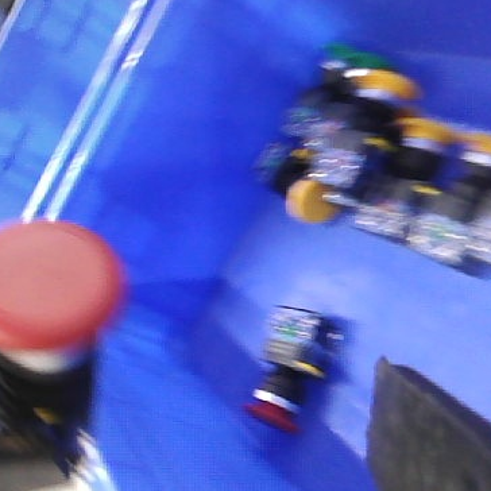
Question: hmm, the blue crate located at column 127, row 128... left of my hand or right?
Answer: left

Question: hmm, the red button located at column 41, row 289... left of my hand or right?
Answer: left

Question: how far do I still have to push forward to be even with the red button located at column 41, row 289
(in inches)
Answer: 1.6

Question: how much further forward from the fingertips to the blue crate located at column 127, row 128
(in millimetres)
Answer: 386

